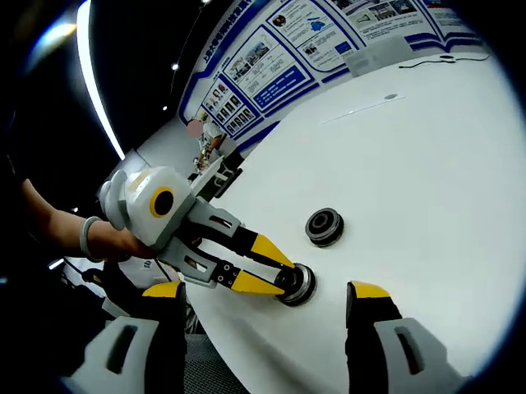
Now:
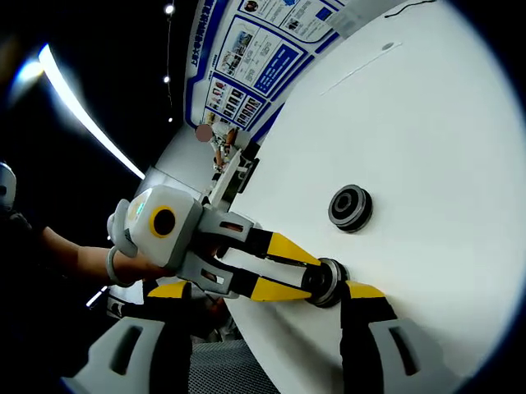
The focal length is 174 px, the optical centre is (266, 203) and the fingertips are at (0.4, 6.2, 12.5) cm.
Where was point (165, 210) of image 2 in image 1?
[168, 192]
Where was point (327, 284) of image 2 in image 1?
[298, 285]
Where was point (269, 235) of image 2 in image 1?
[255, 236]
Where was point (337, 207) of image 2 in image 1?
[314, 223]
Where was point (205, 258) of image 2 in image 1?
[190, 246]
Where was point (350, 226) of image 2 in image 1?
[322, 241]
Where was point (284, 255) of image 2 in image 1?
[266, 255]
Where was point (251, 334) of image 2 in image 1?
[213, 327]
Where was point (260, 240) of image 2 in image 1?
[245, 238]
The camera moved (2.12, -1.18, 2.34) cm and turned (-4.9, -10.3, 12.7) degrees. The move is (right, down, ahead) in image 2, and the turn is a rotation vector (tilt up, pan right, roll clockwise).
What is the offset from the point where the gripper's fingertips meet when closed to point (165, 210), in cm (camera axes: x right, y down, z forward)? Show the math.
In image 1: (168, 192)
Lens distortion: significant, but it mostly cancels in the depth
Without the rotation = (168, 192) rotated by (4.9, 10.3, -12.7) degrees = (204, 195)
Parallax in x = 204 - 165 = 39 px
Pixels from centre = 204 - 266 = -62 px
Depth = (focal length * move right - pixels from centre * move ahead) / parallax = (174 * 2.12 - (-62) * 2.34) / 39 = (368.88 - (-145.08)) / 39 = 513.96 / 39 = 13.2 cm
Right of the camera: about -8.6 cm
Down from the camera: about 0.6 cm
Offset = (right, down, depth) - fingertips = (-8.6, 0.6, 13.2) - (0.4, 6.2, 12.5) = (-9.0, -5.6, 0.7) cm
Between the fingers? no
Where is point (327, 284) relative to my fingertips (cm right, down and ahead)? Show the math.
In image 1: (298, 285)
Lens distortion: too large to triangulate
Depth: about 11.7 cm
Right of the camera: about 4.7 cm
Down from the camera: about 6.2 cm
Offset = (right, down, depth) - fingertips = (4.7, 6.2, 11.7) - (0.4, 6.2, 12.5) = (4.3, 0.0, -0.8) cm
Between the fingers? maybe
